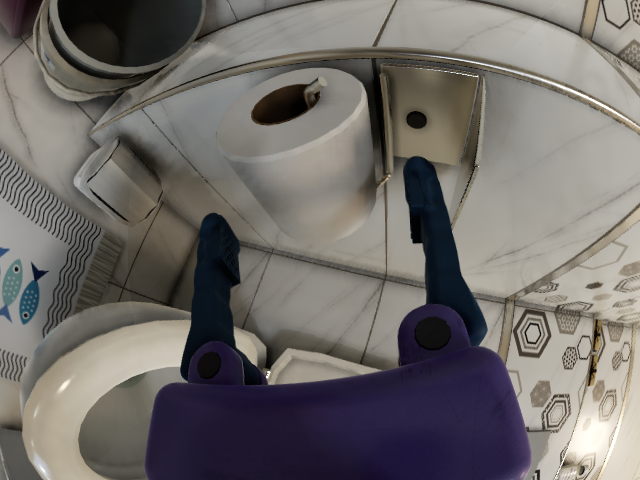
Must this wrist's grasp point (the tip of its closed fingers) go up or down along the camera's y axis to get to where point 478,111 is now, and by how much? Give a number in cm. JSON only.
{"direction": "up", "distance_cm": 4.8}

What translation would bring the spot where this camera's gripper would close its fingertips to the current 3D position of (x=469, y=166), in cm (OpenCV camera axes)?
(7.2, -1.4, -3.9)

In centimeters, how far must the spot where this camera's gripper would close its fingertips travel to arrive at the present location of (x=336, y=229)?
4.1

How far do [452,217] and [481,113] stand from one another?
5.7 cm

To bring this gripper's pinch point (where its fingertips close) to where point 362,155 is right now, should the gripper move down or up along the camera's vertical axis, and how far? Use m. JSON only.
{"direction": "up", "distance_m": 0.027}

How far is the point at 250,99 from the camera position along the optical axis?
0.445ft

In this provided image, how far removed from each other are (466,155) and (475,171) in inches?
2.72

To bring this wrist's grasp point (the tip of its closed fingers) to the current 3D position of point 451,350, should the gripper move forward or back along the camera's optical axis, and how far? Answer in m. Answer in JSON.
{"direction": "back", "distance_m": 0.086}

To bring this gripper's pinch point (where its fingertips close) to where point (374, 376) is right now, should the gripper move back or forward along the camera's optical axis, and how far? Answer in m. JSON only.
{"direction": "back", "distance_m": 0.093}

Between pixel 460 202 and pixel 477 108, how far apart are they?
0.213ft

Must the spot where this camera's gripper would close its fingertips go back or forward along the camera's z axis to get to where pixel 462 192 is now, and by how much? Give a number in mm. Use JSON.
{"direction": "back", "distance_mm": 35}

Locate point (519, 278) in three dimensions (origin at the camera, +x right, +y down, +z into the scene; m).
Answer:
(0.357, 0.069, 0.333)

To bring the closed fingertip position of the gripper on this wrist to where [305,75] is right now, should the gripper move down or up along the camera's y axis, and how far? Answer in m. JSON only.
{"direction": "up", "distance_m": 0.087}

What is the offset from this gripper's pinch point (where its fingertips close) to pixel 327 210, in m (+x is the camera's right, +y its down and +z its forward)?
(0.008, 0.002, 0.013)

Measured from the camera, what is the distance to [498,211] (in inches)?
8.61

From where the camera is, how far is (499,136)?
0.143 meters

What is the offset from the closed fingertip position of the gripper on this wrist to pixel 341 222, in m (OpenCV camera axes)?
(0.018, 0.008, 0.030)

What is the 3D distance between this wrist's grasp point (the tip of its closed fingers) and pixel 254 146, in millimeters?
45

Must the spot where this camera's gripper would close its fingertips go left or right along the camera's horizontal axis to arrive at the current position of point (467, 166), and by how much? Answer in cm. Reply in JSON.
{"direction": "right", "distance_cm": 7.9}

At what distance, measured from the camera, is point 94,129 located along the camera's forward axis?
308 millimetres
